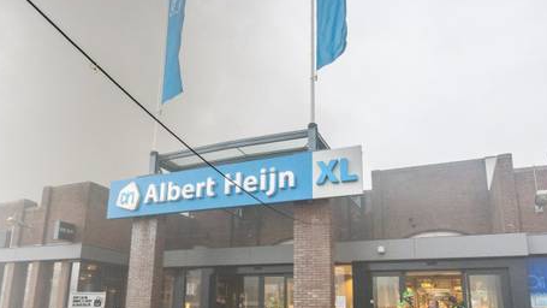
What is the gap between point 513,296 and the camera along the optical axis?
41.1 feet

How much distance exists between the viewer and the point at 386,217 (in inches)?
668

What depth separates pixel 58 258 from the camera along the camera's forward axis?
57.3 feet

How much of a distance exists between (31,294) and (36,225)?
308cm

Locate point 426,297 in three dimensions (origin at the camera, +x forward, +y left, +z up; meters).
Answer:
(14.58, -5.08, -4.82)

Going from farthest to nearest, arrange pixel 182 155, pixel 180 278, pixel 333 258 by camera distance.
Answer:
pixel 180 278
pixel 182 155
pixel 333 258

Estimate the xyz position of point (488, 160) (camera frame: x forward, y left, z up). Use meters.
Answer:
(16.12, -7.78, -0.27)

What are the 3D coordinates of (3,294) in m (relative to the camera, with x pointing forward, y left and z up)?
(18.72, 12.16, -6.30)

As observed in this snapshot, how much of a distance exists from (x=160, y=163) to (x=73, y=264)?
6408mm

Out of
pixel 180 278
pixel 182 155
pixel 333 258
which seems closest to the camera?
pixel 333 258

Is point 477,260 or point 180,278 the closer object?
point 477,260

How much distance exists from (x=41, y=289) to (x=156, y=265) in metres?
7.11

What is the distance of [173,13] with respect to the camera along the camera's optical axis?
15.6m

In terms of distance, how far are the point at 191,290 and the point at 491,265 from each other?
1092cm

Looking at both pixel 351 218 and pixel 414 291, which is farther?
pixel 351 218

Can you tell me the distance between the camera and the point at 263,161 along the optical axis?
515 inches

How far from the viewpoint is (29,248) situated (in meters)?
18.4

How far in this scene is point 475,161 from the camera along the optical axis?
16.7 m

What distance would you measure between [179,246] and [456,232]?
1172 cm

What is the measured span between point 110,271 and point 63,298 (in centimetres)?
260

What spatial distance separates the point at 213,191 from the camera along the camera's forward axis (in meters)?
13.6

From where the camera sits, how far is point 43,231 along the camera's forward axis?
18.7 meters
